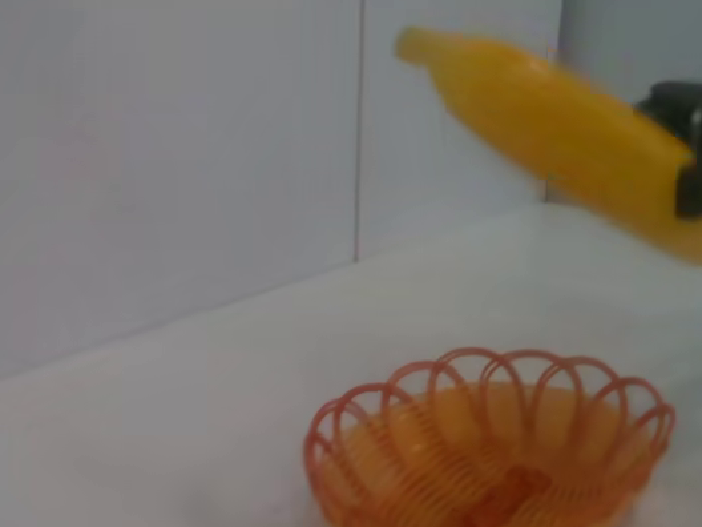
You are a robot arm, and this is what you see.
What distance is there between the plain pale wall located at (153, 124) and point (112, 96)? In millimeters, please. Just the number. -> 34
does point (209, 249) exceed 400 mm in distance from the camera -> Yep.
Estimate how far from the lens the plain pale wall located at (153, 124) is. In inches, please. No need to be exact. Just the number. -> 20
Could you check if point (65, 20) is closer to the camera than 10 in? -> Nope.
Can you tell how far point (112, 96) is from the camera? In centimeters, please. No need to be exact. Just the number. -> 48
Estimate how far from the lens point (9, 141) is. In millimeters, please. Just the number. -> 444
